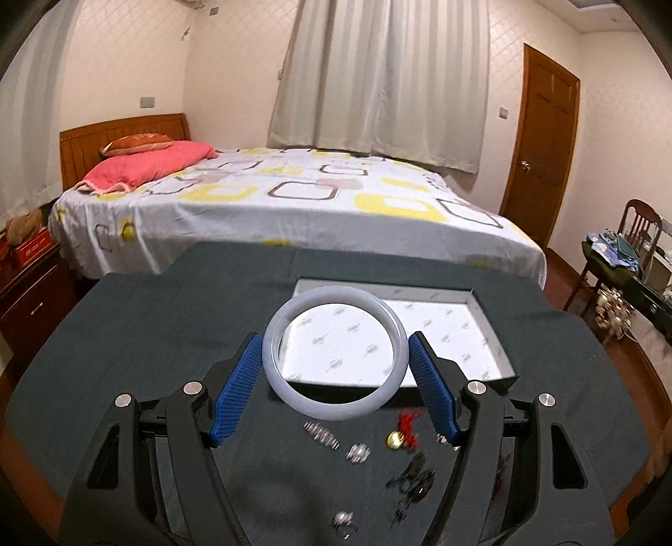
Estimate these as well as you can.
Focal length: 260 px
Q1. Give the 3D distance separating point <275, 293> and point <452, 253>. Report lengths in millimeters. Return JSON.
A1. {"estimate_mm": 469}

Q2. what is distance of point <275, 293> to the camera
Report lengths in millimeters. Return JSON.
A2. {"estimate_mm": 443}

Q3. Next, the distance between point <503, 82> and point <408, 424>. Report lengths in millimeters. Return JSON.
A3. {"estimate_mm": 2479}

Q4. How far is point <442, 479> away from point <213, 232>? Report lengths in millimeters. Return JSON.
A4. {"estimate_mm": 723}

